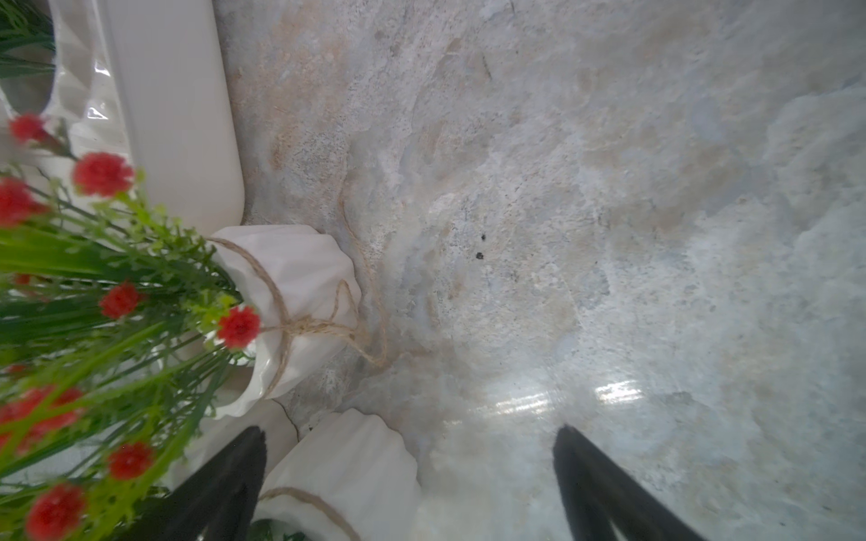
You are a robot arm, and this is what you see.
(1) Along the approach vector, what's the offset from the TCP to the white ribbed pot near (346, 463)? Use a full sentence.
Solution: Depth-wise, along the approach, the white ribbed pot near (346, 463) lies in front of the fingers by 5.5 centimeters.
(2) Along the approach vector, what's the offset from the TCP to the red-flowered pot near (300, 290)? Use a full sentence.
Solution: Depth-wise, along the approach, the red-flowered pot near (300, 290) lies in front of the fingers by 7.5 centimeters.
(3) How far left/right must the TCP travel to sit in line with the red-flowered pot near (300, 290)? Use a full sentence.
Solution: The lateral offset of the red-flowered pot near (300, 290) from the gripper fingertips is 6.1 centimeters left.
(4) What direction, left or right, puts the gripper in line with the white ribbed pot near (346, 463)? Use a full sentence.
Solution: Compared with the jaws, the white ribbed pot near (346, 463) is off to the left.
